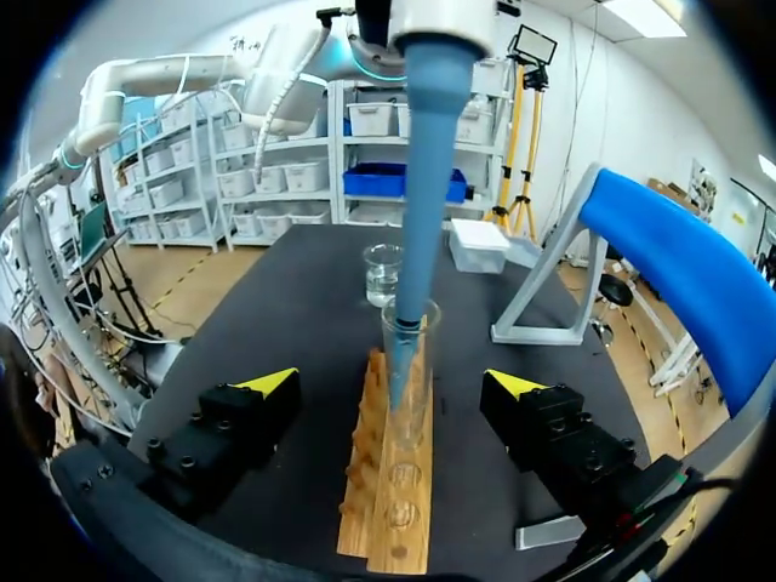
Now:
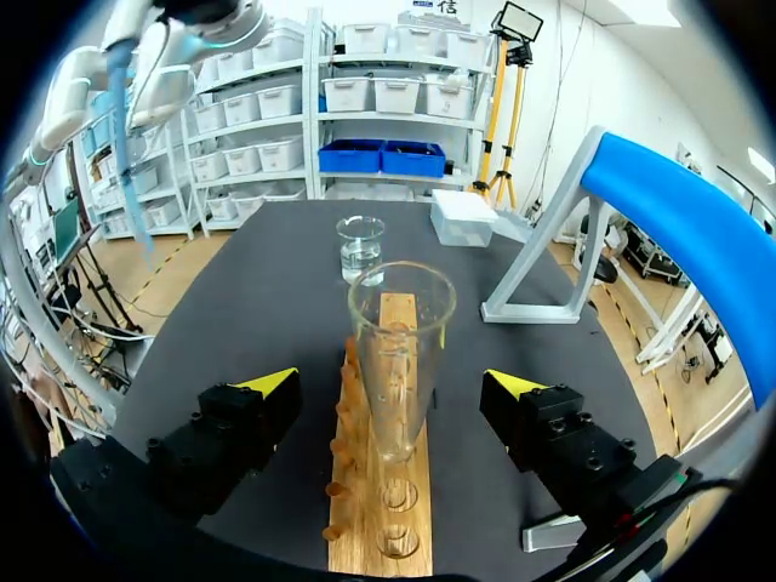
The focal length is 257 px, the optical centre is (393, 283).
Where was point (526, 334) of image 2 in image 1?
[532, 354]
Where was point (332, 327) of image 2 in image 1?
[357, 343]
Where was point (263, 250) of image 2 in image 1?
[293, 270]
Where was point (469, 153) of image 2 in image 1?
[489, 178]
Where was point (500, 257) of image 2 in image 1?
[511, 283]
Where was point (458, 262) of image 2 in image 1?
[473, 287]
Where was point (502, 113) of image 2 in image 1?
[520, 138]
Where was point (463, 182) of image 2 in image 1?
[484, 207]
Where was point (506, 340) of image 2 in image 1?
[513, 359]
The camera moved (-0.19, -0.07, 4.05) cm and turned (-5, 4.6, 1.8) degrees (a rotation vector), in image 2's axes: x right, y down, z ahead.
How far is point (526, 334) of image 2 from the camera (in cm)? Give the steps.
In image 1: (532, 354)
Lens distortion: too large to triangulate
Depth ~ 30.5 cm
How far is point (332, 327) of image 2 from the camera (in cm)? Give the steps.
In image 1: (357, 343)
Lens distortion: small
Without the rotation = (357, 343) rotated by (5, -4.6, -1.8) degrees = (338, 322)
Disparity in x = 338 - 332 = 6 px, too small to triangulate
Depth ~ 30.5 cm
